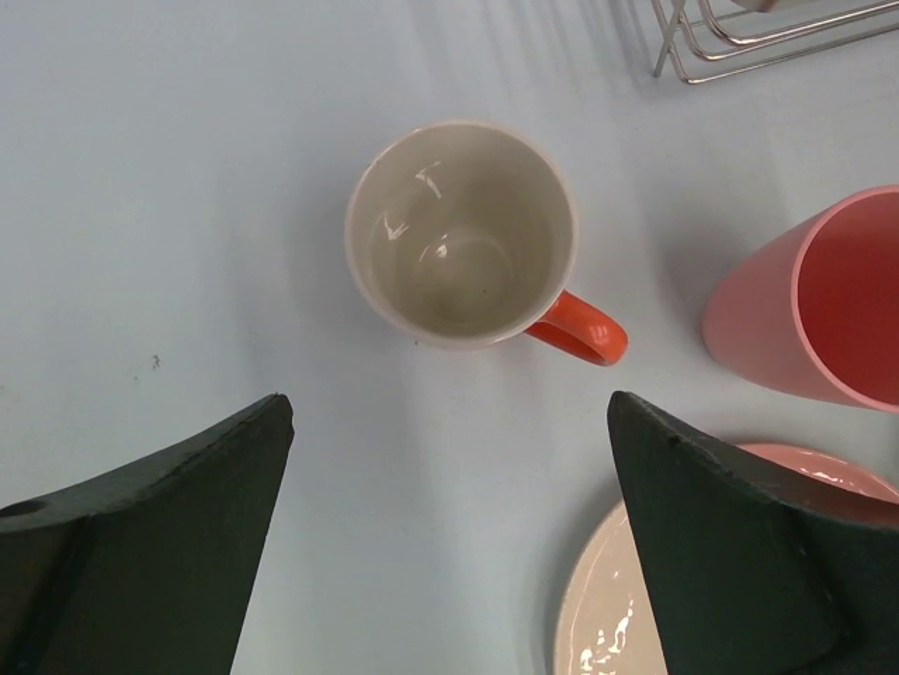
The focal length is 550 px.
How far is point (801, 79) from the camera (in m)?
0.29
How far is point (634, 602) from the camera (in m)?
0.27
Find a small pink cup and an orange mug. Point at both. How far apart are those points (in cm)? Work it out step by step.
Small pink cup: at (815, 303), depth ≈ 26.7 cm
Orange mug: at (461, 232), depth ≈ 28.5 cm
Gap across the image ≈ 17.8 cm
Depth gap = 28.5 − 26.7 = 1.8 cm
Total distance = √(gap across the image² + depth gap²) = √(17.8² + 1.8²) = 17.9 cm
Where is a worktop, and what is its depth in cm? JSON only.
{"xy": [169, 211], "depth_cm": 29.8}
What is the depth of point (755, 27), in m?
0.29
